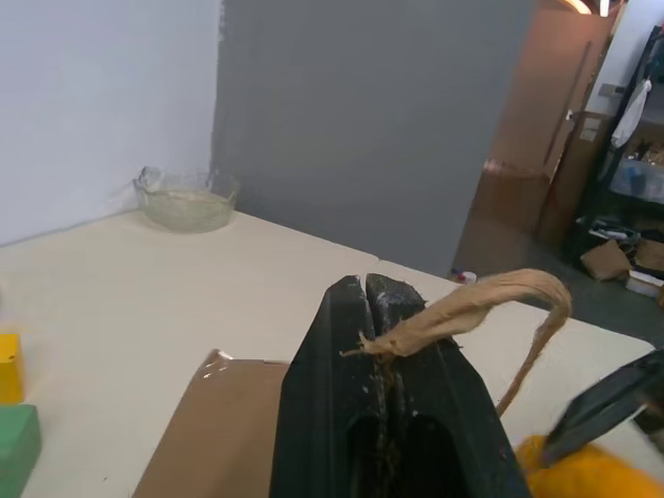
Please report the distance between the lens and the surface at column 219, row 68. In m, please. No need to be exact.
0.80 m or so.
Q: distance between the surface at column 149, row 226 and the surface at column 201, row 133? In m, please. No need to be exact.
That's roughly 0.25 m.
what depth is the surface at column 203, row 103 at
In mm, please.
Around 800 mm.
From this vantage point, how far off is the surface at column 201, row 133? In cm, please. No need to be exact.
82 cm.
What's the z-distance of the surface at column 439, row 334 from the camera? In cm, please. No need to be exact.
I'd say 7 cm.
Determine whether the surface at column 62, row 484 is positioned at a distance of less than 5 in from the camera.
Nope.
